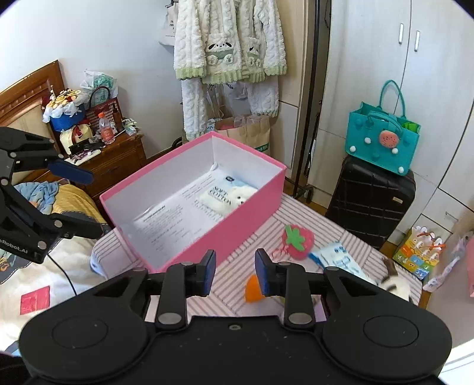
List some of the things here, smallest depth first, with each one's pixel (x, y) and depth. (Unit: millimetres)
white brown plush toy: [394, 283], 251 mm
orange object: [253, 293], 302 mm
pink box: [158, 181], 423 mm
white cotton package: [224, 196], 444 mm
teal tote bag: [389, 142], 626 mm
white fluffy coat: [217, 41], 708 mm
black suitcase: [369, 201], 791 mm
colorful gift bag: [411, 257], 845 mm
wooden nightstand: [120, 159], 998 mm
brown paper bag: [256, 136], 1154 mm

